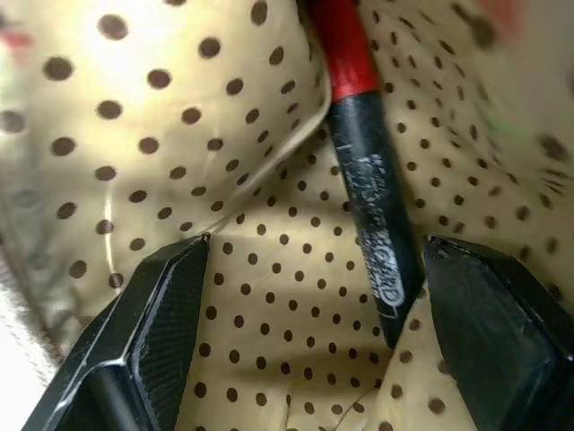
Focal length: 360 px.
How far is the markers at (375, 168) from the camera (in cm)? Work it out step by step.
Actual size ~ 1.6 cm
Edges: (342, 176), (397, 163)
Size in the image = sqrt((397 - 342)**2 + (176 - 163)**2) = 57 px
Distance from the camera = focal length * actual size / size in the image = 360 * 1.6 / 57 = 10.1 cm
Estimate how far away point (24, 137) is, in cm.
6.4
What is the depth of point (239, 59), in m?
0.07
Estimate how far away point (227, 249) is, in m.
0.10
